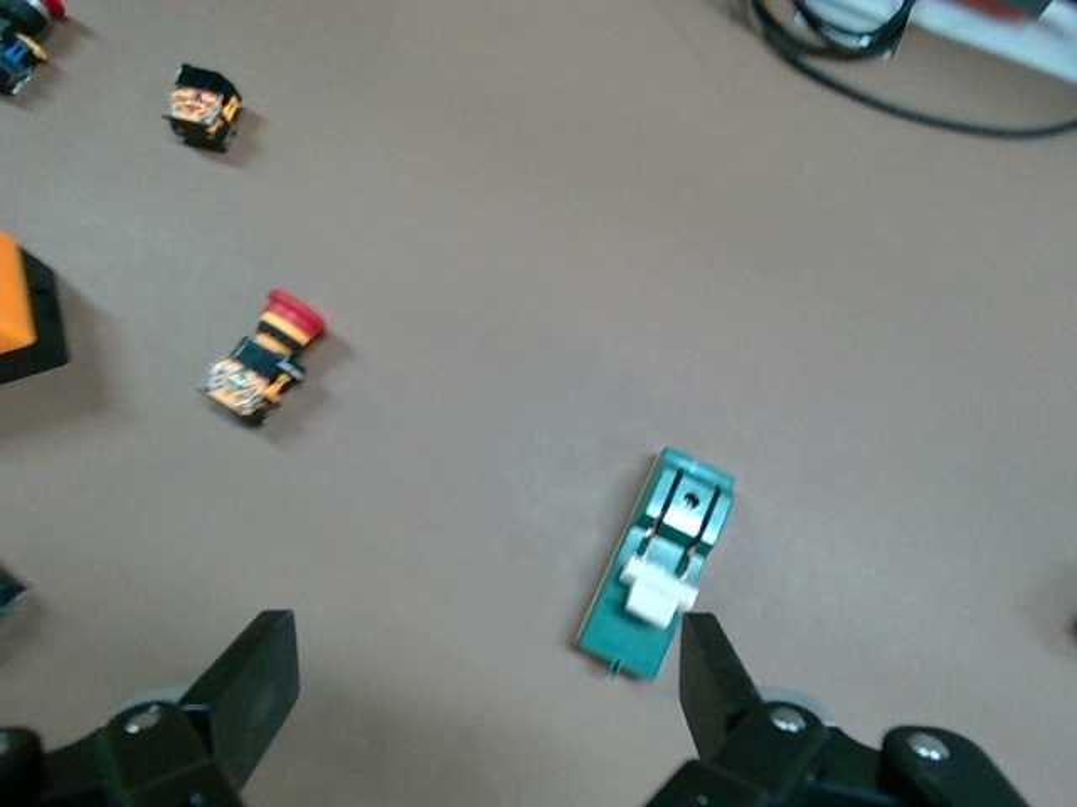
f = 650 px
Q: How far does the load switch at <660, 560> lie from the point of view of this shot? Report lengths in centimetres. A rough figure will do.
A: around 34 centimetres
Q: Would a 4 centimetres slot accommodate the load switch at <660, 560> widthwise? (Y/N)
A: N
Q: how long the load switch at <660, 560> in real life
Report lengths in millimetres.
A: around 119 millimetres
